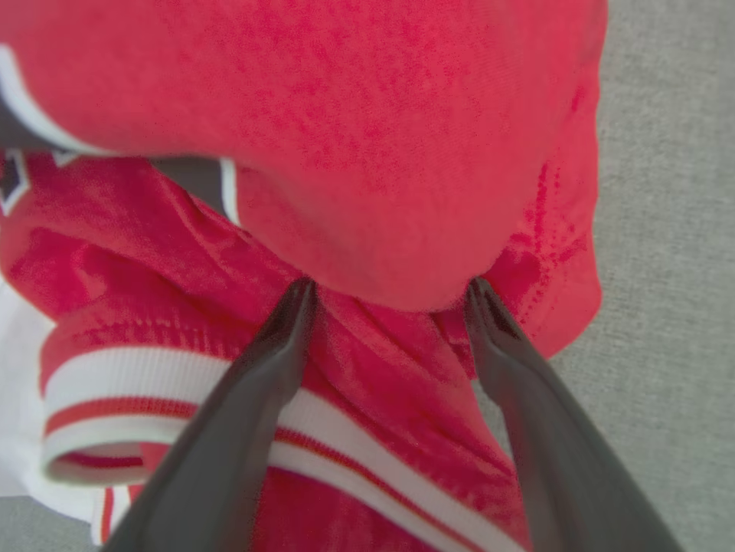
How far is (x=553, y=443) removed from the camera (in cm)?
6.1

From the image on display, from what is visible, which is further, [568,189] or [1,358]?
[1,358]

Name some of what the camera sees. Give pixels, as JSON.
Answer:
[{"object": "crumpled red basketball T-shirt", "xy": [384, 153]}]

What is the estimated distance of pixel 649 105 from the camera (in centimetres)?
10.9

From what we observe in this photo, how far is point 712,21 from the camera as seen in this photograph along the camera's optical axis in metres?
0.106

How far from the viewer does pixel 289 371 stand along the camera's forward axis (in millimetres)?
80

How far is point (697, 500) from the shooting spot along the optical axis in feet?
0.367

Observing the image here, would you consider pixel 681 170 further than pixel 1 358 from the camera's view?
No

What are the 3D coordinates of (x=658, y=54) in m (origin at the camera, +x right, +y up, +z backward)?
(0.090, 0.069, -0.108)

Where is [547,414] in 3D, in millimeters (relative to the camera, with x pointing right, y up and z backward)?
(32, -24, -65)

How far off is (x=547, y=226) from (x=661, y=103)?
0.056m

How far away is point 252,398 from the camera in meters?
0.069

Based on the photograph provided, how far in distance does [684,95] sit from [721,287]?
60 mm

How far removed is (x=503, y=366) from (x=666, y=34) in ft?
0.388

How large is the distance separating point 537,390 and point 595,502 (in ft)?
0.067

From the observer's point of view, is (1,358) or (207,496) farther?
(1,358)

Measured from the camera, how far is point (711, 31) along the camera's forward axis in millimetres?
106

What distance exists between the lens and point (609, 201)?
0.367 ft
